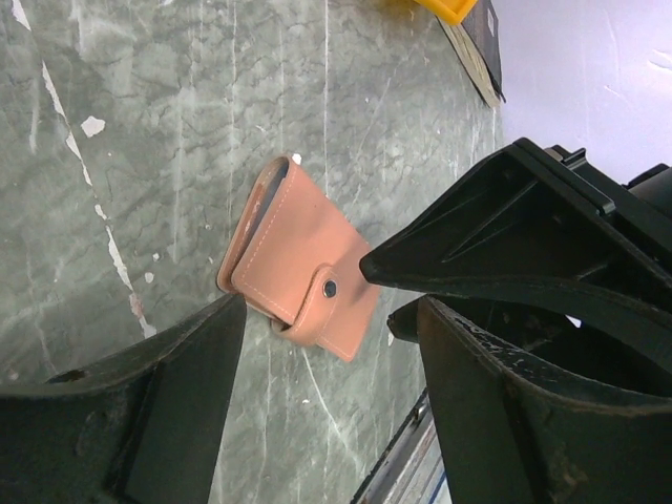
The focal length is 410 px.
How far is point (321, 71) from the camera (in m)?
0.261
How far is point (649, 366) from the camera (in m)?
0.158
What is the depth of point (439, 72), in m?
0.419
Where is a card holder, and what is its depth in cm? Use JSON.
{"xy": [299, 268], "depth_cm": 20.6}
